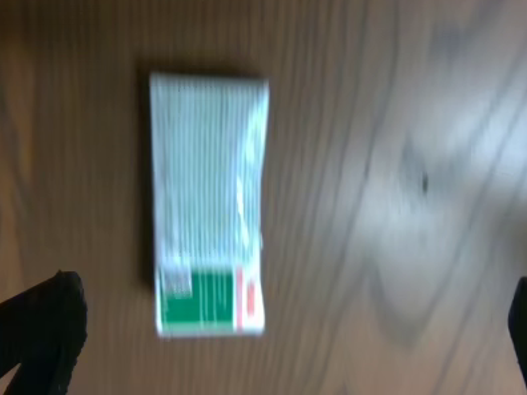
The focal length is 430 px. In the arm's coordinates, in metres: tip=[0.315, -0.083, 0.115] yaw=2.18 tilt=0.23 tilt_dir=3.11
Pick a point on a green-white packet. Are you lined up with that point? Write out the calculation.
Green-white packet: at (208, 204)
Where the gripper would land: (265, 177)
Offset right in the image ≈ -0.025 m
Offset up in the image ≈ -0.010 m
Image right, in the arm's axes = (cos(yaw), sin(yaw)) = (cos(2.18), sin(2.18)) = (-0.572, 0.820)
Image up, in the arm's axes = (-sin(yaw), cos(yaw)) = (-0.820, -0.572)
Move = offset right × image right + offset up × image up = -0.025 × (-0.572, 0.820) + (-0.010) × (-0.820, -0.572) = (0.022, -0.015) m
Target = tip + move = (0.315, -0.083) + (0.022, -0.015) = (0.337, -0.098) m
Length of the move = √(0.022² + (-0.015)²) = 0.027 m
Lined up (within 0.02 m)? 0.027 ≥ 0.02, so no
